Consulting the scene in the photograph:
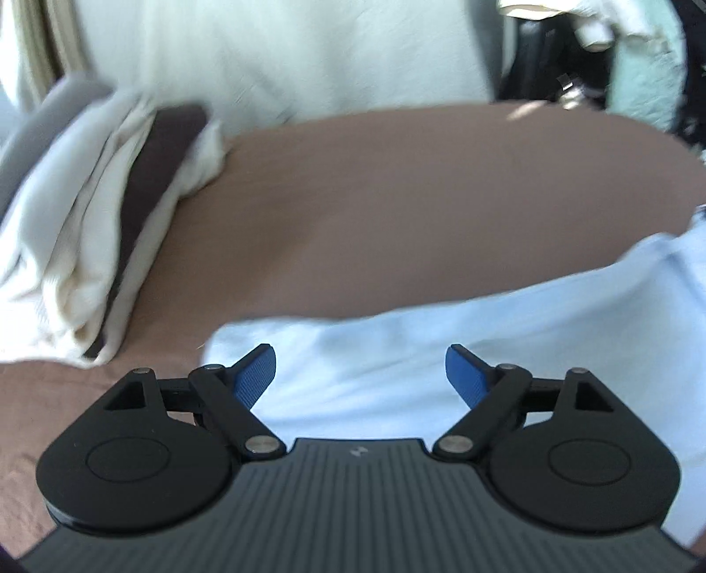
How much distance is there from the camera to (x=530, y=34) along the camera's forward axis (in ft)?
2.015

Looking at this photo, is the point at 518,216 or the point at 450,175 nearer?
the point at 518,216

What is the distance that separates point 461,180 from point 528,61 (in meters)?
0.685

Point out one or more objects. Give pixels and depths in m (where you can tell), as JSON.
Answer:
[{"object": "pale blue garment", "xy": [441, 344]}, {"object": "brown bed sheet", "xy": [397, 211], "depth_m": 0.314}]

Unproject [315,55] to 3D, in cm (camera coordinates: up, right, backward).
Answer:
(45.2, -8.7, -56.1)

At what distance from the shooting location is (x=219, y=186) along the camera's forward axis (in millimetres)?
385

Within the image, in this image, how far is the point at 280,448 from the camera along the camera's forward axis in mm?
60

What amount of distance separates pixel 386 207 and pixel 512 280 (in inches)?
5.56

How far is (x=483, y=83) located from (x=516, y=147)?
0.392 meters

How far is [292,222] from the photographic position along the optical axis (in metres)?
0.317

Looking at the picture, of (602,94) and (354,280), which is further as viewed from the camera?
(602,94)

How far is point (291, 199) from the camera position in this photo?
0.346 metres

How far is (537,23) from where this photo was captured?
0.576 m

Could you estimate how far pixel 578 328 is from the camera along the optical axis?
19.7cm

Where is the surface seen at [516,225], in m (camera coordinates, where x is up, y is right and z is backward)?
(0.048, 0.152, -0.288)

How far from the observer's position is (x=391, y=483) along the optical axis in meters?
0.050

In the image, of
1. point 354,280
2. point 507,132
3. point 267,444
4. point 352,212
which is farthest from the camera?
point 507,132

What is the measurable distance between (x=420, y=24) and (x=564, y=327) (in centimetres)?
69.6
